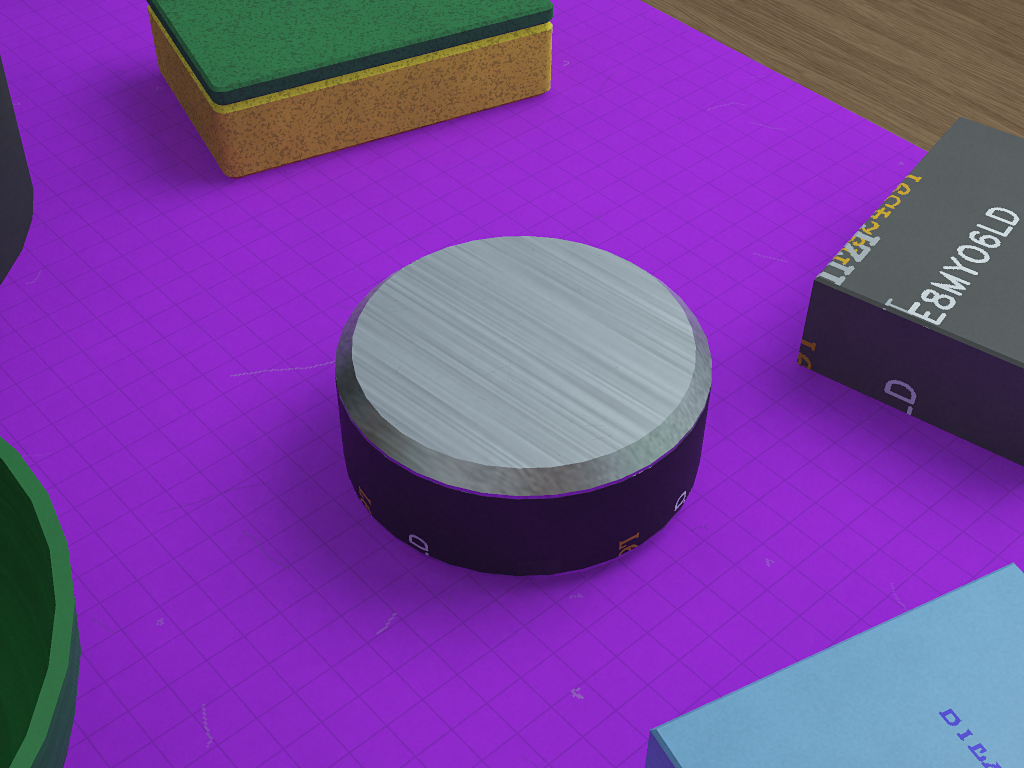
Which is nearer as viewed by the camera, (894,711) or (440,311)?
(894,711)

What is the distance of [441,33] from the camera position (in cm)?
41.5

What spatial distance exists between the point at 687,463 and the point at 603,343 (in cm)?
3.3

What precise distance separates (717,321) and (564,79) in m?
0.125

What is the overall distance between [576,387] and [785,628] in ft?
0.225

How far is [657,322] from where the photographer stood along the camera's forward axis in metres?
0.317

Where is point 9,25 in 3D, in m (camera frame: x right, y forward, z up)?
(-0.173, 0.478, 0.123)

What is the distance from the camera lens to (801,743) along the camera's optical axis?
24.9 cm

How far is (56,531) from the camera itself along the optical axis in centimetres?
23.5

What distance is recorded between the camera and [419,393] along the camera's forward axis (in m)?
0.300

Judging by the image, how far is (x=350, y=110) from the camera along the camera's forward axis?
41.6 cm

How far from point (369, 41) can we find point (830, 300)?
0.529 feet

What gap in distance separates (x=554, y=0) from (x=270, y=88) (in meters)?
0.138

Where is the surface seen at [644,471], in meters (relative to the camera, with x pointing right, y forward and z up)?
(0.028, 0.291, -0.018)

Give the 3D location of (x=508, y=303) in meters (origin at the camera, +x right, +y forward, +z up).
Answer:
(-0.001, 0.321, 0.019)

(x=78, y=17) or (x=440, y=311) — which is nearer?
(x=440, y=311)

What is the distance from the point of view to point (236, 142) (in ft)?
1.327

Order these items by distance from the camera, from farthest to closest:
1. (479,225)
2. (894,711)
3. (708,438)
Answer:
1. (479,225)
2. (708,438)
3. (894,711)

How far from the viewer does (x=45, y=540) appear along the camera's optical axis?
0.235 meters

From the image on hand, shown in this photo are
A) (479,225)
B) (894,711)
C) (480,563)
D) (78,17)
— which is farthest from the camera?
(78,17)

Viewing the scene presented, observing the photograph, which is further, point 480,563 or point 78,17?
point 78,17

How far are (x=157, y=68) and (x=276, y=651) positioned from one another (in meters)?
0.241

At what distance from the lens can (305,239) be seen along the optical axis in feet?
1.294
